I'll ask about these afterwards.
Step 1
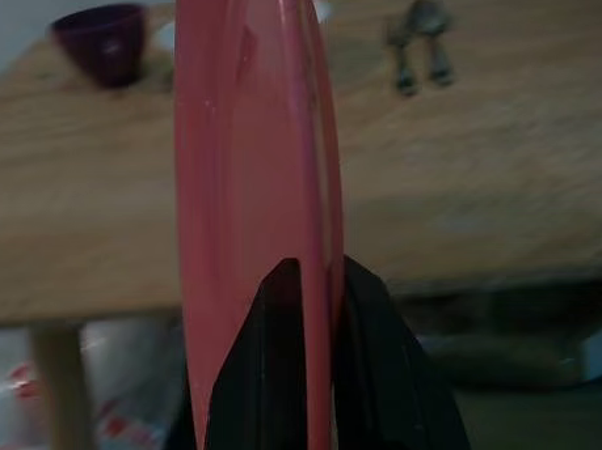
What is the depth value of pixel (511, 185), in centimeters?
around 30.2 centimeters
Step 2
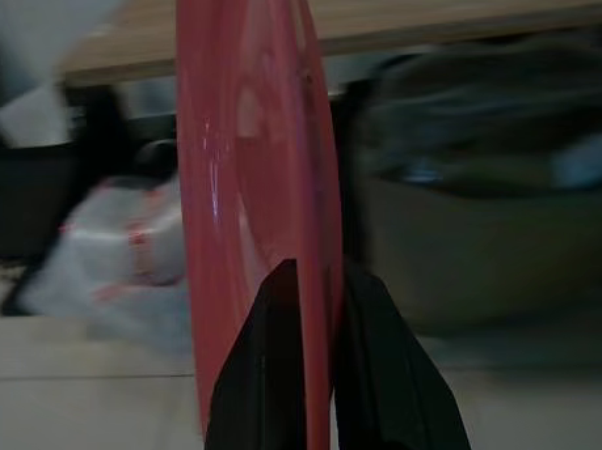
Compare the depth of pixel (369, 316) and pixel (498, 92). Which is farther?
pixel (498, 92)
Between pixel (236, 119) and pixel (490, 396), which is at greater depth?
pixel (490, 396)
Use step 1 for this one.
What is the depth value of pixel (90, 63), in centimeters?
around 46.9 centimeters
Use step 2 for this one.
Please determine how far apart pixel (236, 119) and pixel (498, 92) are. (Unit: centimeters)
around 79.7 centimeters
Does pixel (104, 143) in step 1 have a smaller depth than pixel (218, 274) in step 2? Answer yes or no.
no
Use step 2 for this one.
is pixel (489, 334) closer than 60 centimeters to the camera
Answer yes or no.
no
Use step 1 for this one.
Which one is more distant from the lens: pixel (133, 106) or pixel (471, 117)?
pixel (133, 106)
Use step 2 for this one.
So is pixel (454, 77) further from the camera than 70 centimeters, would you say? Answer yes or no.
yes
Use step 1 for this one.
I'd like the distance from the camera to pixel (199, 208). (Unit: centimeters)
around 19.5 centimeters
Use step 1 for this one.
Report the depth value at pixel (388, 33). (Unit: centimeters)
around 53.3 centimeters
